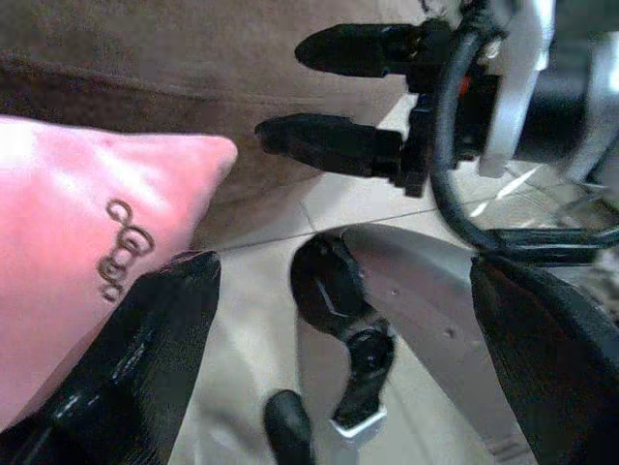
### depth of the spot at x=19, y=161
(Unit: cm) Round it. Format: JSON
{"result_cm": 19}

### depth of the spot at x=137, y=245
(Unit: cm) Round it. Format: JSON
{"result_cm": 22}

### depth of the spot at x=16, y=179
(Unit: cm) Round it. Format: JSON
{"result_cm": 18}

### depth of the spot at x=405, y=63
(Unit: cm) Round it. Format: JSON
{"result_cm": 16}

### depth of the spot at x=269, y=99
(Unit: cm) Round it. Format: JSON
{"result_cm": 30}

